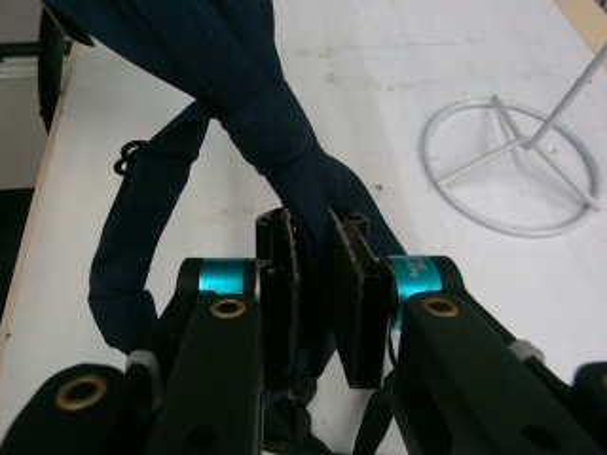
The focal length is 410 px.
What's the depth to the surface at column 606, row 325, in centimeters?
28.1 centimeters.
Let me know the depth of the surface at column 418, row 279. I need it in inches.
3.4 inches.
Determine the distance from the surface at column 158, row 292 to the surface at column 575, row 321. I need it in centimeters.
27.0 centimeters.
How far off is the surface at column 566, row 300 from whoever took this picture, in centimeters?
28.7 centimeters.
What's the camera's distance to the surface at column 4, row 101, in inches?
43.0 inches.
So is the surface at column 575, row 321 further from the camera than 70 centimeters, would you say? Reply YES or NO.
NO.
